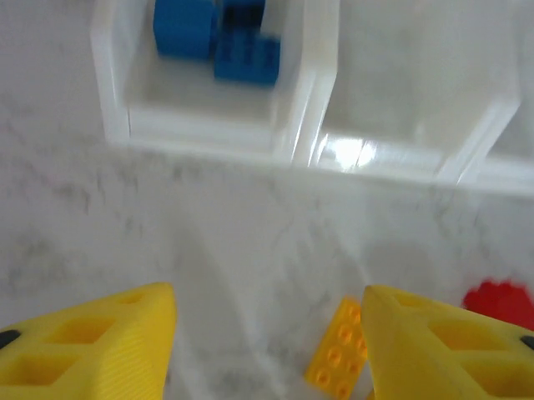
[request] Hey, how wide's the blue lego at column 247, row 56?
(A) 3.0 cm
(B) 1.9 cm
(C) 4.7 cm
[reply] C
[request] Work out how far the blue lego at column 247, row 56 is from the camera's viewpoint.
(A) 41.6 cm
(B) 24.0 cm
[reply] B
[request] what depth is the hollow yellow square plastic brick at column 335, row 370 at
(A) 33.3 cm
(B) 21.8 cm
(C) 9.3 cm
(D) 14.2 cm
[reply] B
